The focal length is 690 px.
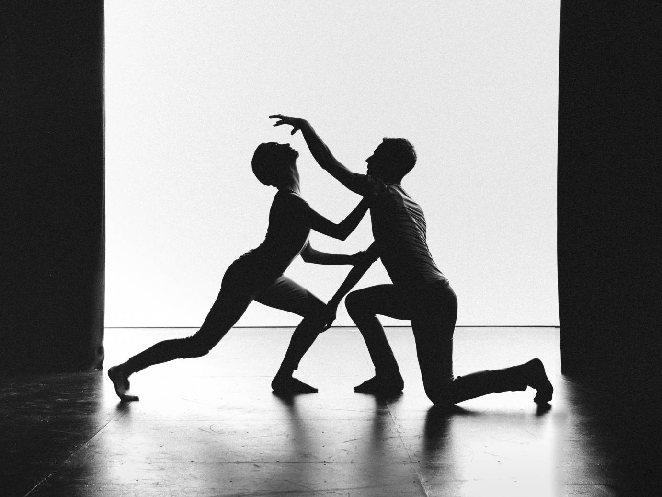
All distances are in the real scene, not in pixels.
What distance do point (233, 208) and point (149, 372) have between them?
2.74m

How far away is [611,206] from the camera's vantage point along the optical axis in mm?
4641

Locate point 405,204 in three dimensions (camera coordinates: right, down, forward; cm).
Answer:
(41, -24, 377)

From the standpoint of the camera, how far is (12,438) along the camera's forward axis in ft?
9.71

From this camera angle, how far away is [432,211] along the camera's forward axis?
23.9 feet

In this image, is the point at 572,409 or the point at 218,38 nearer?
the point at 572,409

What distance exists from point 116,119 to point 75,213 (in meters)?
2.68

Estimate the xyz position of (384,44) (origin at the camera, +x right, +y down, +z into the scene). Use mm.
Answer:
(572, -2160, 7312)

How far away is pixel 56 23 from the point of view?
4.79m

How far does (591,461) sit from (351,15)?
581 centimetres

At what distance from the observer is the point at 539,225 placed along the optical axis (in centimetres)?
722

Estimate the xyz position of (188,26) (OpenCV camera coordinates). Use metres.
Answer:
(-1.51, -2.35, 7.30)

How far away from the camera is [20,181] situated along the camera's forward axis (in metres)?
4.77

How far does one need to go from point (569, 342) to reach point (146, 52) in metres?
5.13

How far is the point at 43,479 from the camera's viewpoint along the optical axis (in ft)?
7.79

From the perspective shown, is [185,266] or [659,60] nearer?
[659,60]

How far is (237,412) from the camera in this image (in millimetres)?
3490

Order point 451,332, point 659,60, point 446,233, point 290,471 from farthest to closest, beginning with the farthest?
point 446,233 > point 659,60 > point 451,332 > point 290,471

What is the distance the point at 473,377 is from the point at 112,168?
500 centimetres

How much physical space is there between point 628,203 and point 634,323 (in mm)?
775

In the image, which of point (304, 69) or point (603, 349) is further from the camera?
point (304, 69)

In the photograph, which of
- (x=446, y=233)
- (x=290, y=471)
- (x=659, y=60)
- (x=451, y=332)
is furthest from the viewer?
(x=446, y=233)

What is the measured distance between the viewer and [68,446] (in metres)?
2.80
